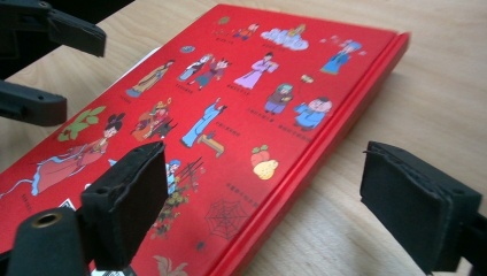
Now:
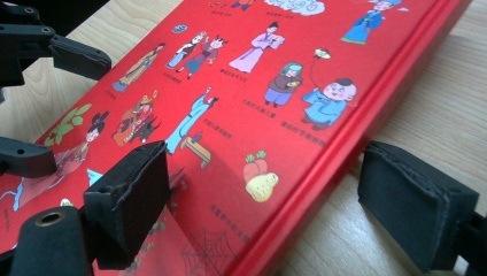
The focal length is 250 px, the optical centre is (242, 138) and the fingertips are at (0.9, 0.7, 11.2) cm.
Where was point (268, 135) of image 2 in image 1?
[269, 134]
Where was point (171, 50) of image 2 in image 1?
[181, 66]
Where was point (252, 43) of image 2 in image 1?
[252, 66]
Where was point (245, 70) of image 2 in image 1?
[248, 87]
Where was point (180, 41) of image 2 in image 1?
[189, 60]
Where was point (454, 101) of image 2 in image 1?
[395, 118]
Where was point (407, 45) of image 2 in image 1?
[364, 78]
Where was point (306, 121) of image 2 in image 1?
[296, 125]
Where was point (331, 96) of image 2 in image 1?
[314, 108]
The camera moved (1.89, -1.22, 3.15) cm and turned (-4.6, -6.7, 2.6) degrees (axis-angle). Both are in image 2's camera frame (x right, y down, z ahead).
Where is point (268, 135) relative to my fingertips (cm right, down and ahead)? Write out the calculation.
Same point in image 1: (269, 134)
Lens distortion: small
Without the rotation = (269, 134) rotated by (4.6, 6.7, -2.6) degrees = (299, 112)
Shift in x = 299 - 268 = 31 px
Pixels from centre = 299 - 242 = 57 px
Depth = (focal length * move right - pixels from centre * move ahead) / shift = (250 * 1.89 - 57 * 3.15) / 31 = (472.5 - 179.55) / 31 = 292.95 / 31 = 9.4 cm
Right of the camera = (x - centre x) * depth / focal length = (268 - 242) * 9.4 / 250 = 1.0 cm
Down from the camera = (y - centre y) * depth / focal length = (135 - 138) * 9.4 / 250 = -0.1 cm
Offset = (right, down, depth) - fingertips = (1.0, -0.1, 9.4) - (0.9, 0.7, 11.2) = (0.1, -0.8, -1.8) cm
Between the fingers? maybe
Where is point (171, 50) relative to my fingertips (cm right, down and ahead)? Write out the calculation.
Same point in image 1: (181, 66)
Lens distortion: small
Without the rotation = (181, 66) rotated by (4.6, 6.7, -2.6) degrees = (206, 48)
Shift in x = 206 - 171 = 35 px
Pixels from centre = 206 - 242 = -36 px
Depth = (focal length * move right - pixels from centre * move ahead) / shift = (250 * 1.89 - (-36) * 3.15) / 35 = (472.5 - (-113.4)) / 35 = 585.9 / 35 = 16.7 cm
Right of the camera = (x - centre x) * depth / focal length = (171 - 242) * 16.7 / 250 = -4.7 cm
Down from the camera = (y - centre y) * depth / focal length = (50 - 138) * 16.7 / 250 = -5.9 cm
Offset = (right, down, depth) - fingertips = (-4.7, -5.9, 16.7) - (0.9, 0.7, 11.2) = (-5.6, -6.6, 5.5) cm
Between the fingers? no
